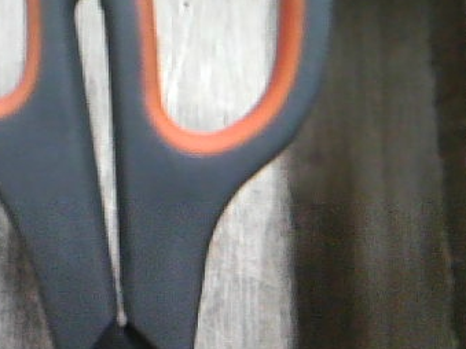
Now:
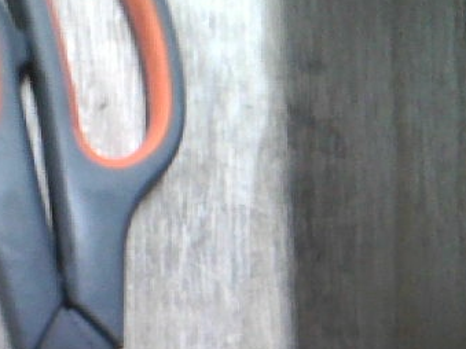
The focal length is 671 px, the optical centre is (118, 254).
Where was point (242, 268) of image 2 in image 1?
[252, 334]
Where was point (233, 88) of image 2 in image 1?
hidden
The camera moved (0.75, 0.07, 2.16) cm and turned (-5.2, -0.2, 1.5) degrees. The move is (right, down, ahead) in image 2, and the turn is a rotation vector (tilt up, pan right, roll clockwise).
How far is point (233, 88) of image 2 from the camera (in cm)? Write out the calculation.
Same point in image 1: hidden, so can't triangulate
Depth by eye ≈ 17.5 cm
